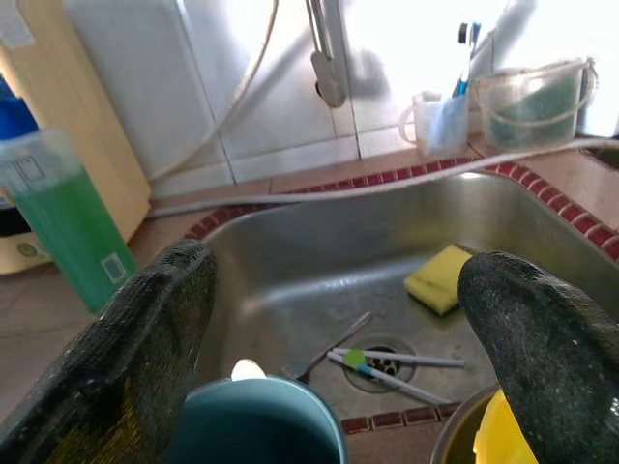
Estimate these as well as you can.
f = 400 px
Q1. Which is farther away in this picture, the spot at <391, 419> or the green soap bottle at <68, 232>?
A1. the green soap bottle at <68, 232>

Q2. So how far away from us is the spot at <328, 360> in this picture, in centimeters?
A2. approx. 48.0 centimeters

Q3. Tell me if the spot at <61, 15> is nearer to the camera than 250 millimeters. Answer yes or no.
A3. no

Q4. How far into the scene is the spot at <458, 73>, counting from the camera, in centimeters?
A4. approx. 45.5 centimeters

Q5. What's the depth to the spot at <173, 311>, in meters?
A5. approx. 0.072 meters

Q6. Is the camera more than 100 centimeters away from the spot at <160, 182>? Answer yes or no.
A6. no

